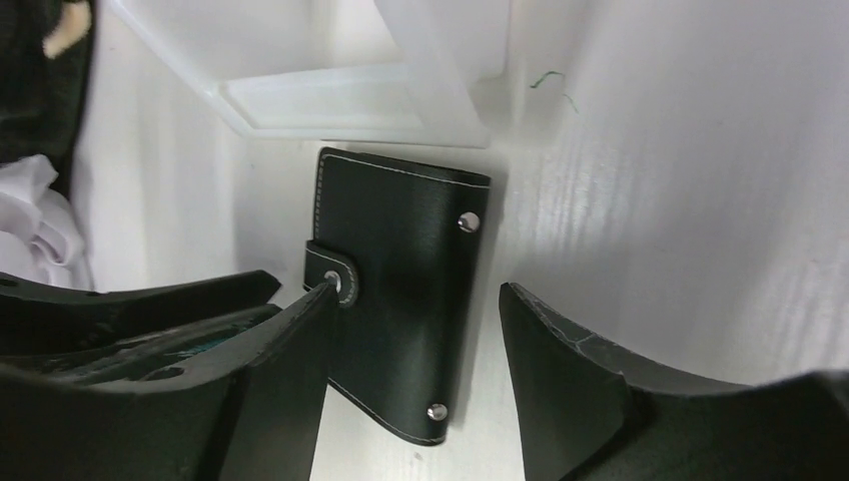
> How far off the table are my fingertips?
2.1cm
